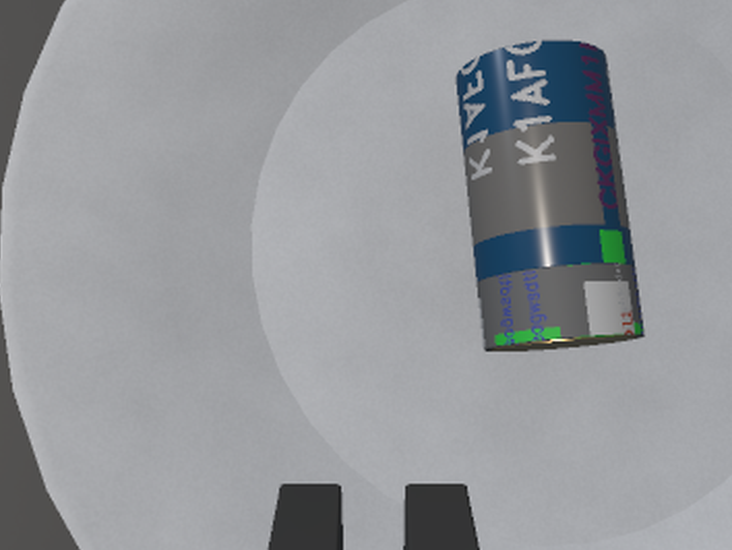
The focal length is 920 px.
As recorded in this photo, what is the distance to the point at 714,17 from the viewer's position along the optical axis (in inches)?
8.85

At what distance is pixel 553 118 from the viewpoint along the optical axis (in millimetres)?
183

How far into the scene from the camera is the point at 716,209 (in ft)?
0.719

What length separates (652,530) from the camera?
206mm

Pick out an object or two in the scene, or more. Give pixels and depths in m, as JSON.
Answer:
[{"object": "plate", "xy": [331, 265], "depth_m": 0.207}, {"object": "battery", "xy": [546, 199], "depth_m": 0.181}]

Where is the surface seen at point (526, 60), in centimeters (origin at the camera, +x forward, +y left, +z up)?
(18.6, -3.3, 4.4)

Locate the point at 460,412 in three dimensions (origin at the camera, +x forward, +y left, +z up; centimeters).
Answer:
(20.5, -2.1, -3.0)

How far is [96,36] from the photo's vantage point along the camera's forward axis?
192 millimetres

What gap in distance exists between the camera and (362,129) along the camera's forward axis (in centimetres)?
21.3

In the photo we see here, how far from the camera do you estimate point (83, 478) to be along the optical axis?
0.178 m

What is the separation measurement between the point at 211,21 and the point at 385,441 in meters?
0.101

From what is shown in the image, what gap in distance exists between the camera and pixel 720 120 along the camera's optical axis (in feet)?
0.732
